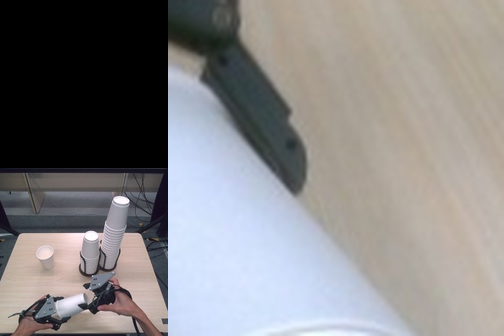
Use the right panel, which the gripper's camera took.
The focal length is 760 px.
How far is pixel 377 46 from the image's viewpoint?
0.370 m

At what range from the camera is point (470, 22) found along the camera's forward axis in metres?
0.386

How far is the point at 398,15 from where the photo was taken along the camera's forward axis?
1.268ft

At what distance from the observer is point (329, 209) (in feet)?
0.993

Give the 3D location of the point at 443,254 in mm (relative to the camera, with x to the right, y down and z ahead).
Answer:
(40, 34, 292)

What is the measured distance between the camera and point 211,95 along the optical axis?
0.617ft

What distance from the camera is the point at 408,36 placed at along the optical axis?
1.235 feet

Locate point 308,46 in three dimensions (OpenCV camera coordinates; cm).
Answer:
(-1.4, -5.7, 36.8)

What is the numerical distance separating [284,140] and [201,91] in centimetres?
2.5

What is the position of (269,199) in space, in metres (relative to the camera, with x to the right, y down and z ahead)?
(-0.012, 0.006, 0.137)

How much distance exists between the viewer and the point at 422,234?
29.8 cm

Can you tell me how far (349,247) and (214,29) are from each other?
12.4 centimetres

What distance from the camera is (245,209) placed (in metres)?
0.130

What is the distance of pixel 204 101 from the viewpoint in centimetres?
17.5

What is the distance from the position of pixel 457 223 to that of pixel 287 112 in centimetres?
12.4

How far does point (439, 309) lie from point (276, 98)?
0.380ft
